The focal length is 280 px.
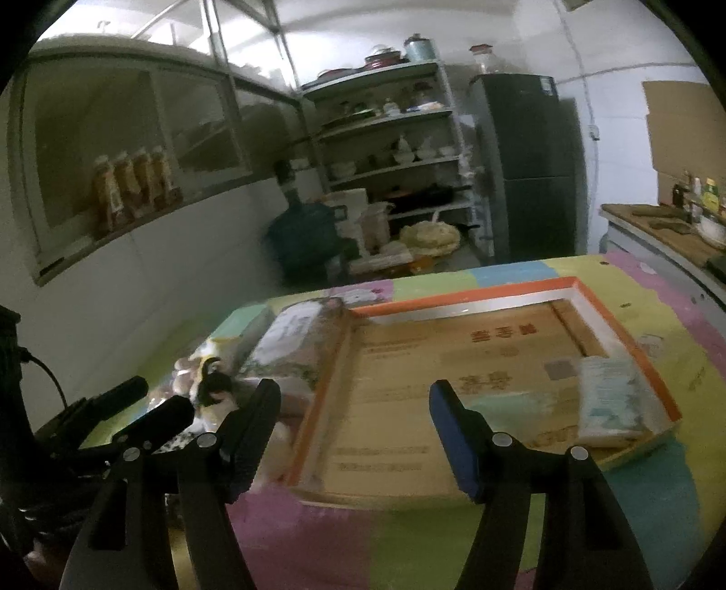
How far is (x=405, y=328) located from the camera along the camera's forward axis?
330 millimetres

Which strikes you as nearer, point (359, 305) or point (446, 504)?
point (446, 504)

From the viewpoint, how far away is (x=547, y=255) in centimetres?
167.8

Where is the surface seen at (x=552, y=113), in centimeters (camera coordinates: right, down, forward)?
(125.9, -126.3, 112.4)

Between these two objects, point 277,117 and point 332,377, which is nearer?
point 332,377

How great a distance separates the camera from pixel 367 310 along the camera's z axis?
33.9 cm

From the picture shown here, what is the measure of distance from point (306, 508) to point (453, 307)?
0.260 metres

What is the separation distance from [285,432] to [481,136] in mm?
2155

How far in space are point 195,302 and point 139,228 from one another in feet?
0.810

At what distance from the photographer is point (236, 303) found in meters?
0.810

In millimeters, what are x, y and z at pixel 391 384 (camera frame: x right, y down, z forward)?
(33, 71, 261)

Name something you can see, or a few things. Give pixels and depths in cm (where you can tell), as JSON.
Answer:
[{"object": "orange-rimmed cardboard tray", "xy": [522, 291], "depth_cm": 28.9}, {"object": "colourful foam mat", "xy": [454, 545]}, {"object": "wrapped tissue pack", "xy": [613, 400]}]

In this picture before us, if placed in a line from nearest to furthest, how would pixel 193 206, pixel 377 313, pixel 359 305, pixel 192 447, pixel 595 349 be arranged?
pixel 192 447 < pixel 595 349 < pixel 377 313 < pixel 359 305 < pixel 193 206

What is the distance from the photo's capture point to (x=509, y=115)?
122.0cm

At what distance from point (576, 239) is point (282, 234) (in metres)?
2.039

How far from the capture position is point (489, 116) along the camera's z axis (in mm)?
1283

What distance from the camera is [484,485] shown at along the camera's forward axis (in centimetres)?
5.9

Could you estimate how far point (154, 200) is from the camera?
511mm
